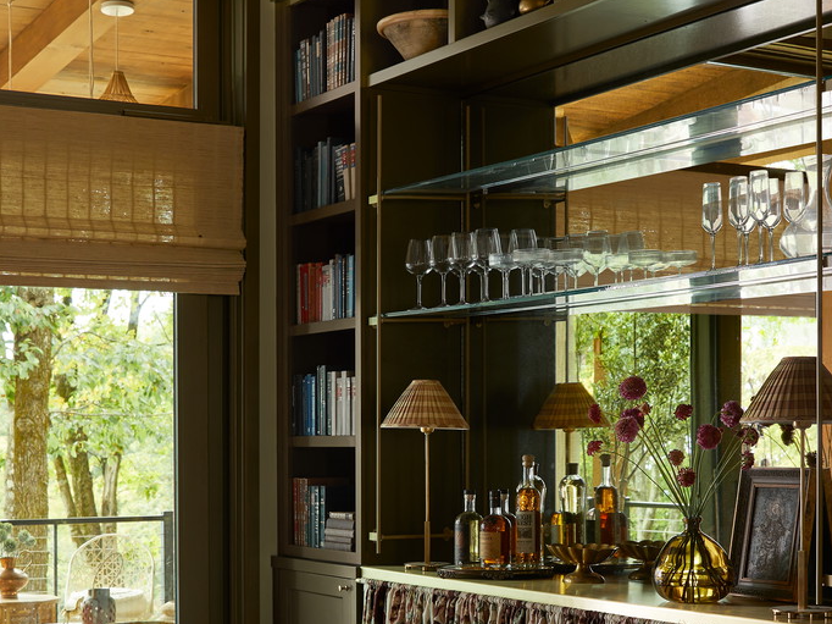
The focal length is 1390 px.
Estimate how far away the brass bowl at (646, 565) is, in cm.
404.3
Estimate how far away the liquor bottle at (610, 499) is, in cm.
416.8
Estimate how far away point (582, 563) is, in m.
3.993
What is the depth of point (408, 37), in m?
4.398
